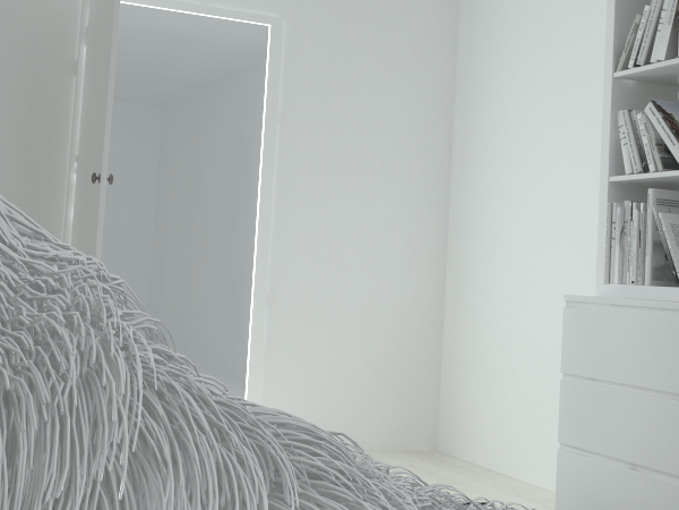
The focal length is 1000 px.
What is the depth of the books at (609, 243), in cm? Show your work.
Edges: (610, 202), (608, 283)
Physical size ~ 28.8 cm
Size in the image = sqrt((610 - 608)**2 + (283 - 202)**2) = 81 px
Depth = focal length * physical size / size in the image = 1000 * 28.8 / 81 = 355.6 cm
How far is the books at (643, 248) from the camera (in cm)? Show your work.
Edges: (644, 202), (640, 285)
Physical size ~ 28.5 cm
Size in the image = sqrt((644 - 640)**2 + (285 - 202)**2) = 83 px
Depth = focal length * physical size / size in the image = 1000 * 28.5 / 83 = 343.4 cm
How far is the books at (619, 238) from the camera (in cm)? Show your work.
Edges: (618, 204), (616, 283)
Physical size ~ 28.0 cm
Size in the image = sqrt((618 - 616)**2 + (283 - 204)**2) = 79 px
Depth = focal length * physical size / size in the image = 1000 * 28.0 / 79 = 354.4 cm
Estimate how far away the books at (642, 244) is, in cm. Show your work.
Edges: (644, 203), (639, 285)
Physical size ~ 28.2 cm
Size in the image = sqrt((644 - 639)**2 + (285 - 203)**2) = 82 px
Depth = focal length * physical size / size in the image = 1000 * 28.2 / 82 = 343.9 cm
